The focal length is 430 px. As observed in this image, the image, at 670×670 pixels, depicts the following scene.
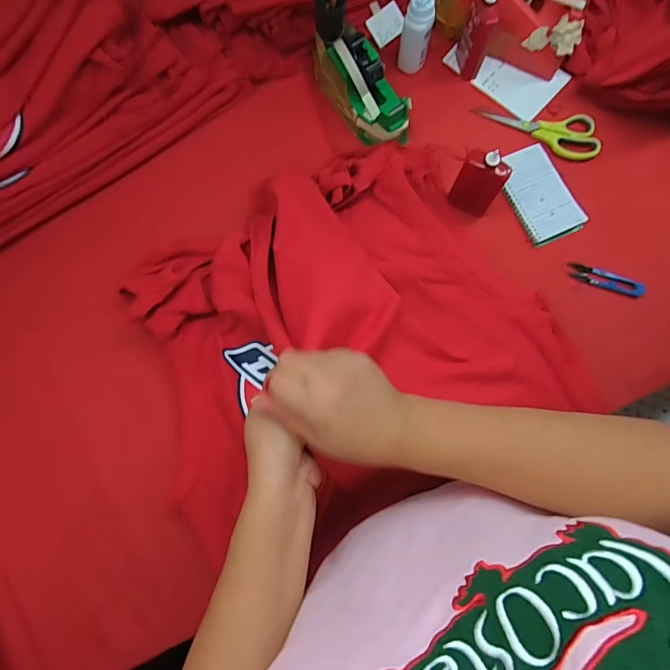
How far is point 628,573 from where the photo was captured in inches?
7.81

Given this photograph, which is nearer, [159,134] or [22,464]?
[22,464]

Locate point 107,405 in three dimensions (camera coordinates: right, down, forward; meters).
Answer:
(-0.293, 0.091, 0.552)

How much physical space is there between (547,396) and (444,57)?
53.5cm

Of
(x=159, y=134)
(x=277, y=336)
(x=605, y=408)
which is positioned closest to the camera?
(x=277, y=336)

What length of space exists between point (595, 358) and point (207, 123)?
2.072 ft

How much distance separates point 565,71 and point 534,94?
0.207ft

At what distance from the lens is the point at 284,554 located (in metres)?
0.344

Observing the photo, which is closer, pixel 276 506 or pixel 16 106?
pixel 276 506

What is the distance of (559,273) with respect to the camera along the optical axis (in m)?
0.579

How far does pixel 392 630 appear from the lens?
0.767 ft

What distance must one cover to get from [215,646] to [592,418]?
1.079 ft

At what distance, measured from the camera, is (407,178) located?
580mm

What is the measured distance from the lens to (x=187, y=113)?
61.3 cm

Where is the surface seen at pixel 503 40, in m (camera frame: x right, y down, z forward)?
(0.256, -0.446, 0.648)

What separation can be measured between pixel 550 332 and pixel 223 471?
425 millimetres

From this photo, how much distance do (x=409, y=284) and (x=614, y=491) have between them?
1.039 ft

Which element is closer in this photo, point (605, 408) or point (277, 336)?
point (277, 336)

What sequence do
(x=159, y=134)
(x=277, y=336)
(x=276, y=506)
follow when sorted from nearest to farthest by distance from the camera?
(x=276, y=506)
(x=277, y=336)
(x=159, y=134)

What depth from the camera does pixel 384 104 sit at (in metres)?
0.599

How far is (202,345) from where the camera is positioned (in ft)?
1.735

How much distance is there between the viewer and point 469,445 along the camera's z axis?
35.4 centimetres

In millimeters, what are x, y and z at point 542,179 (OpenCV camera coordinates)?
(298, -224, 615)
